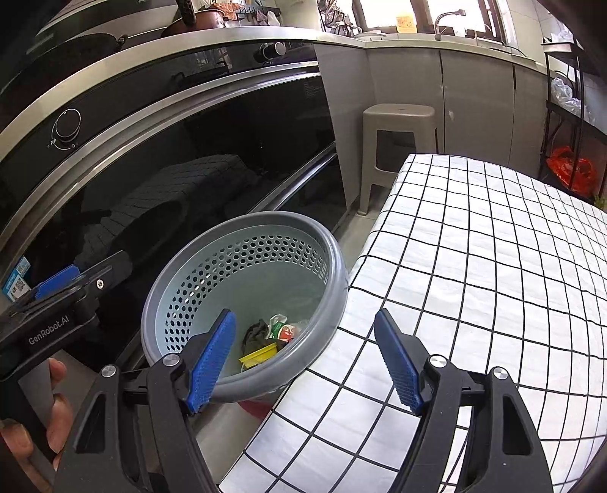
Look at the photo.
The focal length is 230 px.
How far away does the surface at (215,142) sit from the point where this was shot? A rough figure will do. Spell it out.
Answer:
Three hundred seventy-three millimetres.
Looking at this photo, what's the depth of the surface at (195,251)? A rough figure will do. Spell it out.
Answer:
Three hundred forty millimetres.
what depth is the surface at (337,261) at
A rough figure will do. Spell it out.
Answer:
Two hundred thirty-three millimetres.
